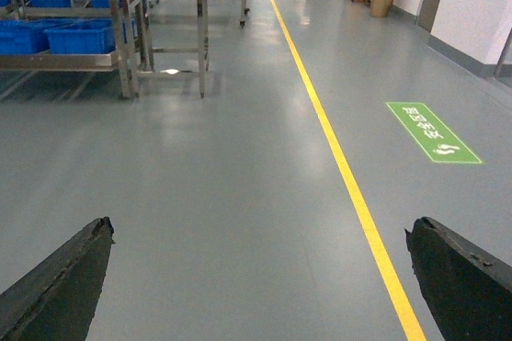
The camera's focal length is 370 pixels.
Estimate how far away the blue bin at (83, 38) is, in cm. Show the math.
True size ≈ 39.2 cm
Edge pixels: (49, 42), (113, 35)
Size in pixels = √((113 − 49)² + (42 − 35)²) = 64 px
Depth = focal length × true size / size in pixels = 370 × 39.2 / 64 = 226.6 cm
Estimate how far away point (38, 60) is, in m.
2.33
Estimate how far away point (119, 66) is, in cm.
247.7
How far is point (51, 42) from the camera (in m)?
2.30
